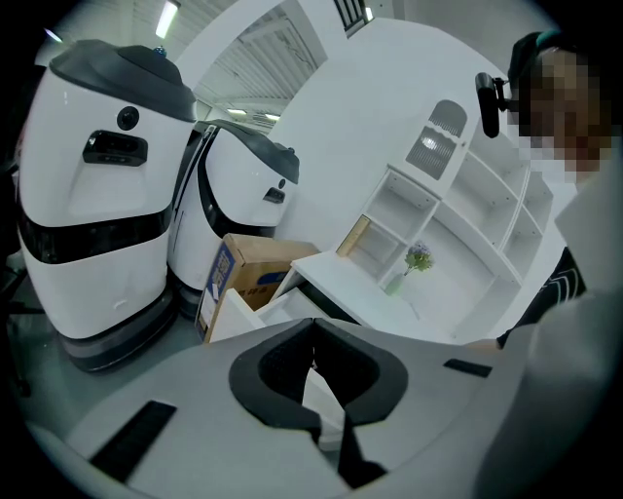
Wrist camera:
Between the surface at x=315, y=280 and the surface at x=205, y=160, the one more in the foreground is the surface at x=315, y=280.
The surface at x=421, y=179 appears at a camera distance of 54.0 cm.
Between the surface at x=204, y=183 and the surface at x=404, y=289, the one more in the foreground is the surface at x=204, y=183.
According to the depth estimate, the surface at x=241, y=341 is 6.9 cm from the camera.
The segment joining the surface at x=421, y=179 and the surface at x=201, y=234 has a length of 101.3 cm.
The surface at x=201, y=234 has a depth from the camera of 56.4 cm.
